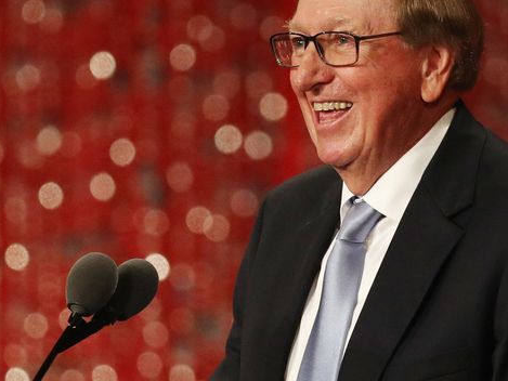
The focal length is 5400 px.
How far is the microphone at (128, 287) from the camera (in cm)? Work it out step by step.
Opposite edges: (144, 259), (122, 321)
True size parallel to the image plane ≈ 6.1 cm
Size in the image = √((144 − 122)² + (321 − 259)²) = 66 px
Distance from the camera = focal length × true size / size in the image = 5400 × 6.1 / 66 = 499.1 cm
